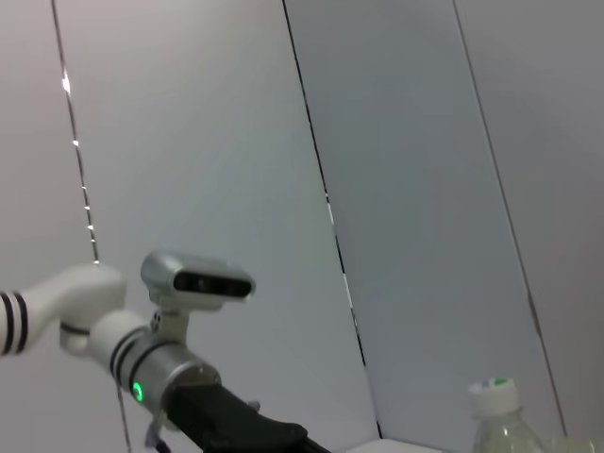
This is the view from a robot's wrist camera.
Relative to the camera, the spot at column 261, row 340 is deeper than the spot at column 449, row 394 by fourteen centimetres.
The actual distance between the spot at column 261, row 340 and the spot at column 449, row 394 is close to thirty-one centimetres.
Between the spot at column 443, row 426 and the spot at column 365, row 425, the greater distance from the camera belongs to the spot at column 365, row 425.
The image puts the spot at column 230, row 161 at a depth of ninety-eight centimetres.
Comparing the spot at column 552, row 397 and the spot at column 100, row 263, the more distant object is the spot at column 100, row 263.
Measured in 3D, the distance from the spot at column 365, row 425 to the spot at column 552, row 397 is forty-one centimetres.
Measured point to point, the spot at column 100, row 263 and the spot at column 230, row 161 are twenty-seven centimetres apart.
